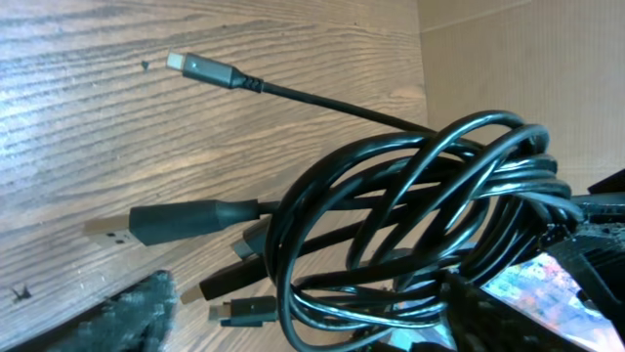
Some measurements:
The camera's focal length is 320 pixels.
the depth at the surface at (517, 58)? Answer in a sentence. In camera coordinates, the surface at (517, 58) has a depth of 740 mm.
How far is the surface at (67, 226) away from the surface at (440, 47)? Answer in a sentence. From the surface at (67, 226) to the surface at (440, 47) it is 869 mm.
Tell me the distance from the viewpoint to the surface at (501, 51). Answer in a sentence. The image puts the surface at (501, 51) at a depth of 753 mm.
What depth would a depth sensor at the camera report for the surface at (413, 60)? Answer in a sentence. The surface at (413, 60) has a depth from the camera of 786 mm.
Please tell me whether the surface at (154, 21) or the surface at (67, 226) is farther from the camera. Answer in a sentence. Out of the surface at (154, 21) and the surface at (67, 226), the one further from the camera is the surface at (154, 21).
